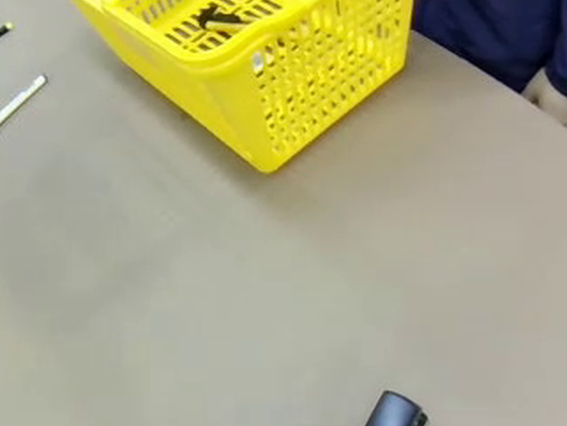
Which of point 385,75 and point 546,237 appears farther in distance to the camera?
point 385,75

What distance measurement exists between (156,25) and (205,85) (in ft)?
0.998

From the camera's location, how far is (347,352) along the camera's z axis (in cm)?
49.3

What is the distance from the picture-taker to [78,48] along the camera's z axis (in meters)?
0.781

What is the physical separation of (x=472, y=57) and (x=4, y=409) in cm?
60.8

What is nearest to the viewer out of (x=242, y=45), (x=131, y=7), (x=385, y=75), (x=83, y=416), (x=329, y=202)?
(x=242, y=45)

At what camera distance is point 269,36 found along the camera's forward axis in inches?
16.98

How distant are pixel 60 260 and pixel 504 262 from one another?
1.341 ft

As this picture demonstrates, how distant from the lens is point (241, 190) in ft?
1.966

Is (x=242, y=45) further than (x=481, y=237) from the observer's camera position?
No

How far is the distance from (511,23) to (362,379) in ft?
1.334

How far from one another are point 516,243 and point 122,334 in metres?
0.347

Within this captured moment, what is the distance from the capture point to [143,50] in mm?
547

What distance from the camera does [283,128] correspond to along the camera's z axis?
54.8cm

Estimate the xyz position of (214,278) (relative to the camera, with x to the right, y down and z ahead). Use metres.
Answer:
(-0.059, 0.057, 0.554)

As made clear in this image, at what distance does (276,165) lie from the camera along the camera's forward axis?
0.584m

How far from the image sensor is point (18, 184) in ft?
2.198

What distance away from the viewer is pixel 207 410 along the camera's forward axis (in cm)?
48.8

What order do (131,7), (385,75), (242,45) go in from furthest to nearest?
(131,7) > (385,75) > (242,45)

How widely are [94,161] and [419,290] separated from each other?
0.364m

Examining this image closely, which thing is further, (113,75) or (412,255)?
(113,75)

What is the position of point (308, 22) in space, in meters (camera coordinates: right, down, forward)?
(0.021, -0.142, 0.468)

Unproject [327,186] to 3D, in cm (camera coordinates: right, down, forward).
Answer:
(4.0, -2.4, 58.2)
